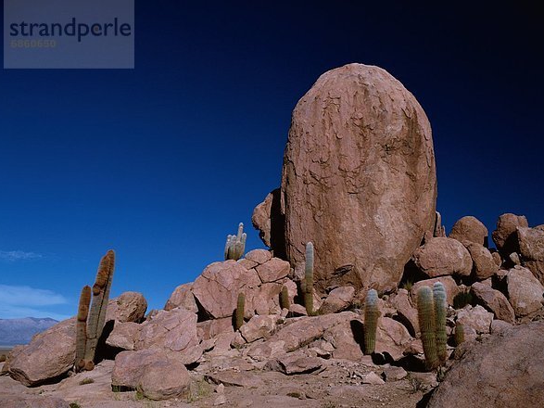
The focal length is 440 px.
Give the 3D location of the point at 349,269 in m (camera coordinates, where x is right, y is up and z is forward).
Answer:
(3.00, -2.51, 16.82)

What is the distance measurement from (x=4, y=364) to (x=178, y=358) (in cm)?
541

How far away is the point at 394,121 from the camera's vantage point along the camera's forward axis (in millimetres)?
17697

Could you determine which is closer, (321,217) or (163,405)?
(163,405)

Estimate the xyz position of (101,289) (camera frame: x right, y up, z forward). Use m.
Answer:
(-4.96, -2.49, 12.73)

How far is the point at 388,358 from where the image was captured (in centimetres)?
1109

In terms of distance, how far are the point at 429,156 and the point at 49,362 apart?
51.3 ft

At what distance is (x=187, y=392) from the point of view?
8.71 meters

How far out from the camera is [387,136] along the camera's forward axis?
17.6 m

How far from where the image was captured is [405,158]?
17.9 m

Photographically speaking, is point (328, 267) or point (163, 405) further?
point (328, 267)

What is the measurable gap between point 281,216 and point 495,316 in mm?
9538

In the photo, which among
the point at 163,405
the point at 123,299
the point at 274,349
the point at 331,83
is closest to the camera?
the point at 163,405

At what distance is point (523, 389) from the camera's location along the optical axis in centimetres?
468

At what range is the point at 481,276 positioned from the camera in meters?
16.5

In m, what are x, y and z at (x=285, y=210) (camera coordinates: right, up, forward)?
(0.59, -0.29, 18.62)

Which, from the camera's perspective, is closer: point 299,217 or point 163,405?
point 163,405

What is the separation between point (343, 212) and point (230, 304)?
567 cm

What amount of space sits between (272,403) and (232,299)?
24.2 feet

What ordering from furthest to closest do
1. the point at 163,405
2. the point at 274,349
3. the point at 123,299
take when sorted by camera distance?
the point at 123,299, the point at 274,349, the point at 163,405

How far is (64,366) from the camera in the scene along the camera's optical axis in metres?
11.3

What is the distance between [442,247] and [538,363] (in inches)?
488

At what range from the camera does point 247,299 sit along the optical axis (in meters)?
15.3
